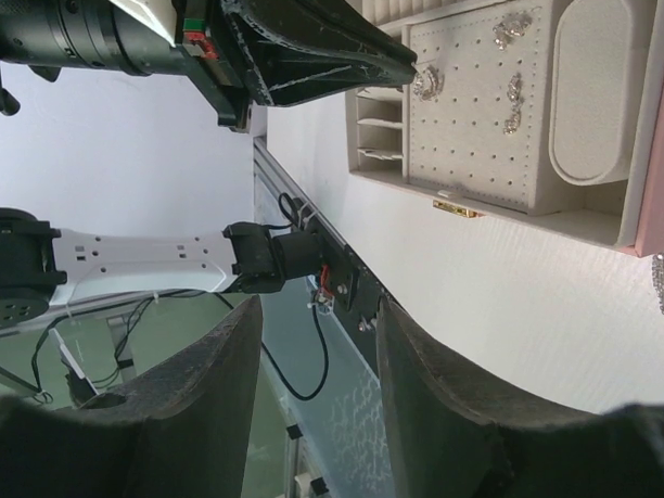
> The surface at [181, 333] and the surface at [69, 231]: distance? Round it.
approximately 59 cm
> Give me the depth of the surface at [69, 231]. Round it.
approximately 45 cm
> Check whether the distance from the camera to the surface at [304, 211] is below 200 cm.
yes
